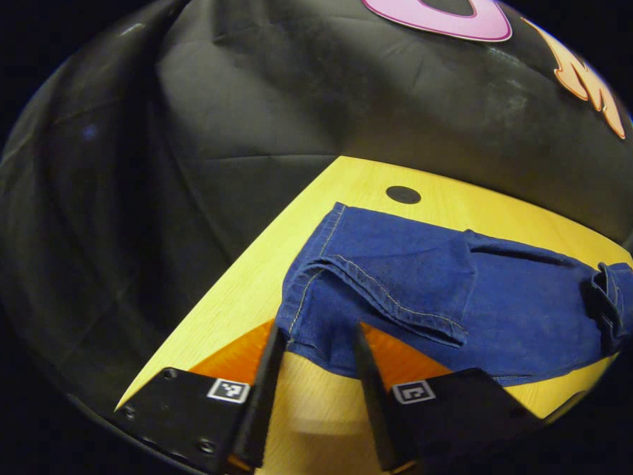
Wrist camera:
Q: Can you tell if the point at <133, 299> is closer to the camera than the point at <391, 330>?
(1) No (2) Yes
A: (1) No
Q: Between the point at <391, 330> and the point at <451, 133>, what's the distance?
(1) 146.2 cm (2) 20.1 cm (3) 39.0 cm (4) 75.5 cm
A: (3) 39.0 cm
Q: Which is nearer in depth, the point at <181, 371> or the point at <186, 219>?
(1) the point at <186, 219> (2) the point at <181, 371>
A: (2) the point at <181, 371>
